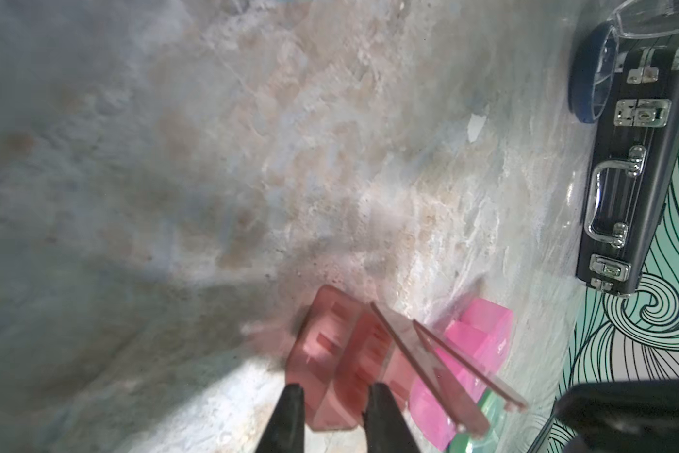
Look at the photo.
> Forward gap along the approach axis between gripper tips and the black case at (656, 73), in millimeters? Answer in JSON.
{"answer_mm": 270}
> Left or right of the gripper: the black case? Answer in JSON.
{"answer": "right"}
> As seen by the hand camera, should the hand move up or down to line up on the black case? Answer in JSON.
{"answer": "up"}
